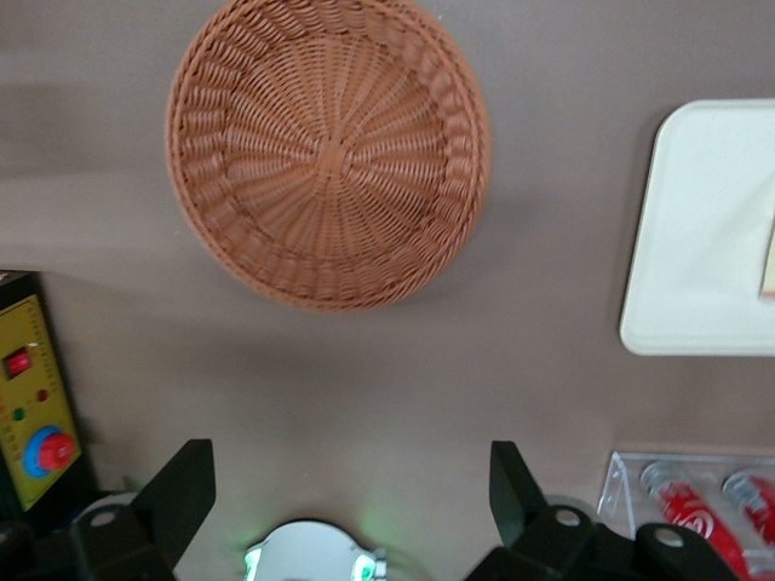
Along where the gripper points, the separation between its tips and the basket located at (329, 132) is 0.315 m.
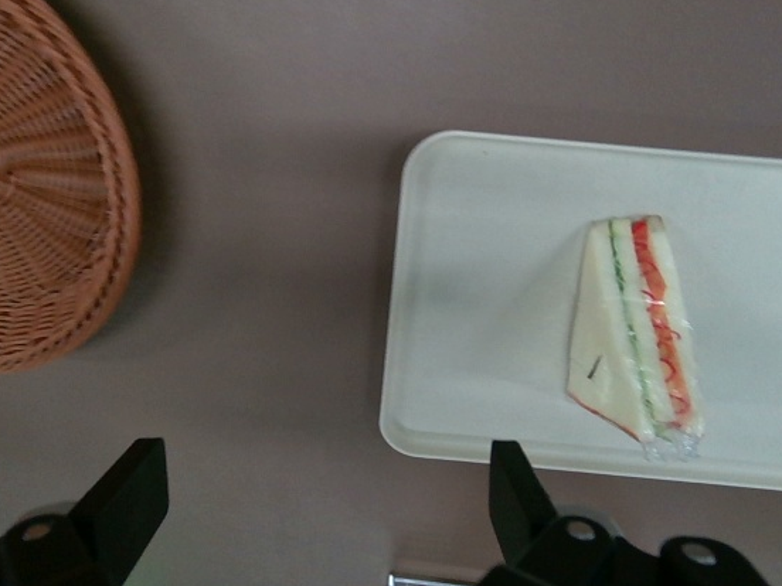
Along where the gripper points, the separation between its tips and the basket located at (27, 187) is 0.235 m.
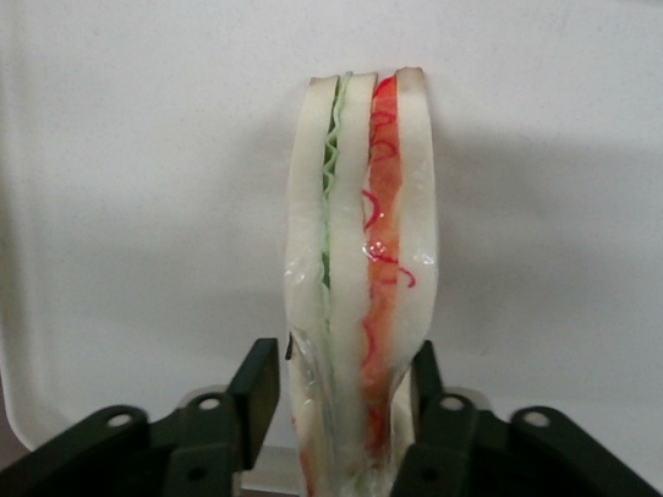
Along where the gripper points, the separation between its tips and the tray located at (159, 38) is 0.047 m.
